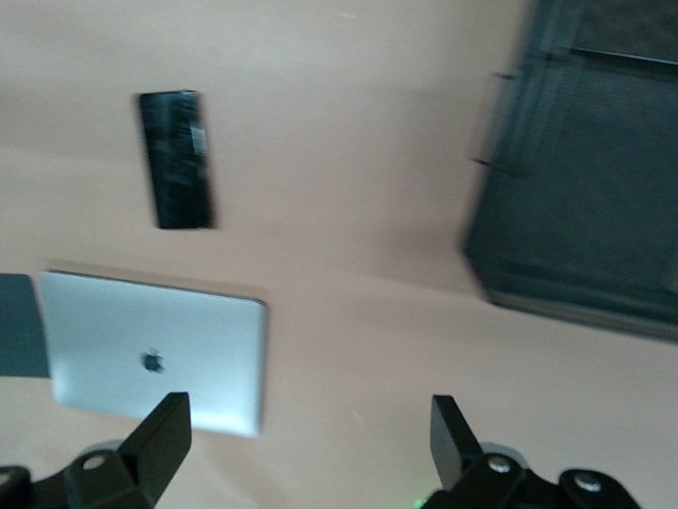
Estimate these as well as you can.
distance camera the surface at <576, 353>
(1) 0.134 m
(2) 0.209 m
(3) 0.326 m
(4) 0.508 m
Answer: (4)
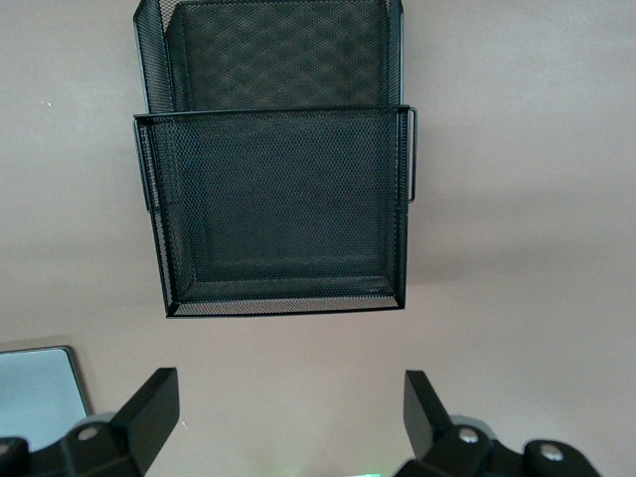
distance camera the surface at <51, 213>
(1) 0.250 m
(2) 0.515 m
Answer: (2)
